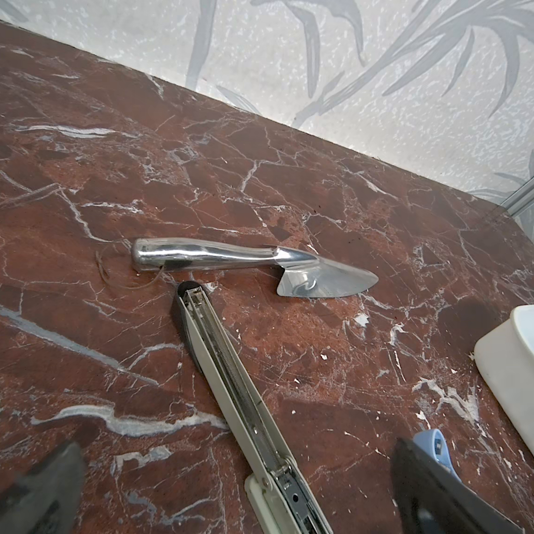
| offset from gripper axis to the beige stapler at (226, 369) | 0.4 centimeters to the left, 6.9 centimeters down |
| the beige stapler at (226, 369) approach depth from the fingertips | 11.4 centimeters |
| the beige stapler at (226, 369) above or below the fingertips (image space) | above |
